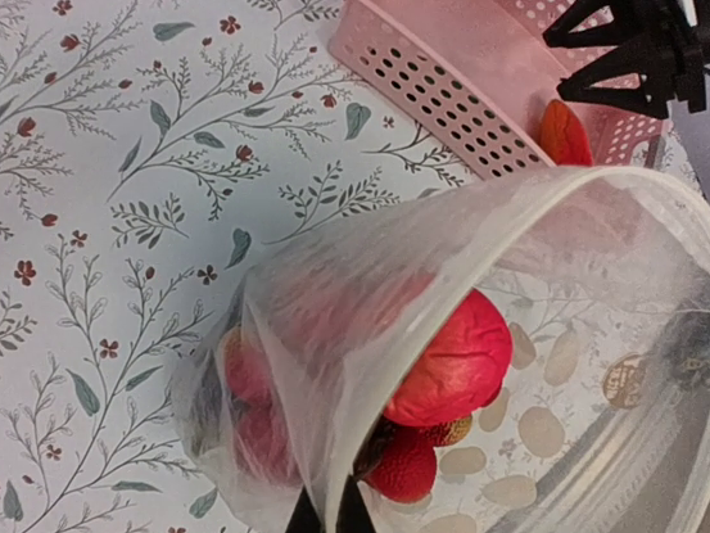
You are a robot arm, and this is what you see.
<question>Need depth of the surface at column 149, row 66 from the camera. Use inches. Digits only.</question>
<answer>10.7</answer>
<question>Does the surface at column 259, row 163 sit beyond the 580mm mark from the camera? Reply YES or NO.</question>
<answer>NO</answer>
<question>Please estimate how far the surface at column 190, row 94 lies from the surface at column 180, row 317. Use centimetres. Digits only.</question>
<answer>15.8</answer>
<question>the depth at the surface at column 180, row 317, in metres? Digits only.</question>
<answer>0.267</answer>
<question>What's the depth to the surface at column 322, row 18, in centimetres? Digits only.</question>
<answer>32.0</answer>
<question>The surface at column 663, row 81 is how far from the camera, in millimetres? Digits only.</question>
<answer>208</answer>
